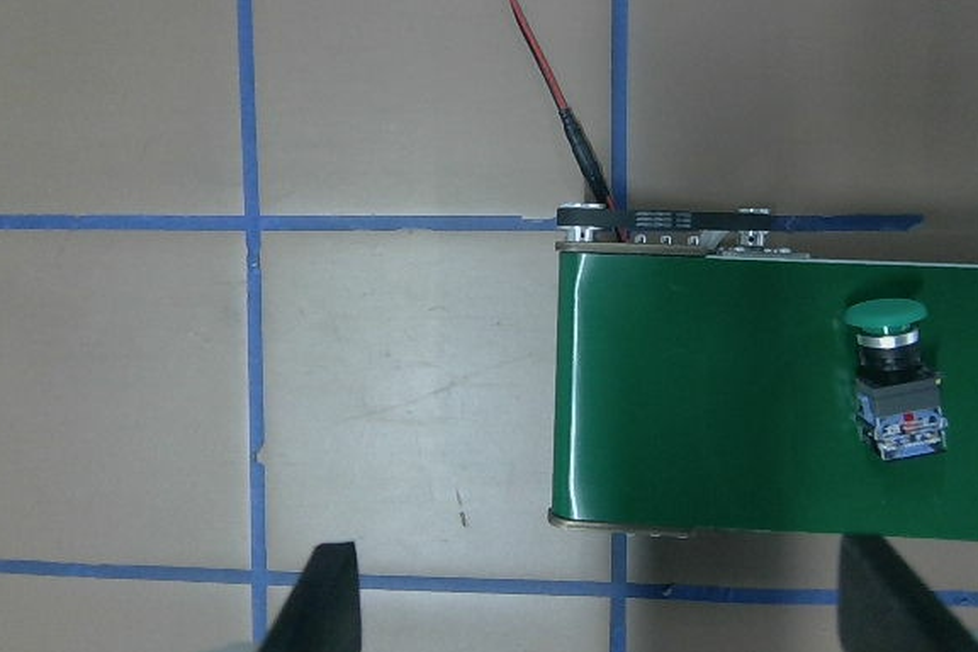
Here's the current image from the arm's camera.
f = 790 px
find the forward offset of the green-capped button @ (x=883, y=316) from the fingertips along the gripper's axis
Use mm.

256 mm or so.

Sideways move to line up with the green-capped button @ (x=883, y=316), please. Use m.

Probably 0.170 m to the right.

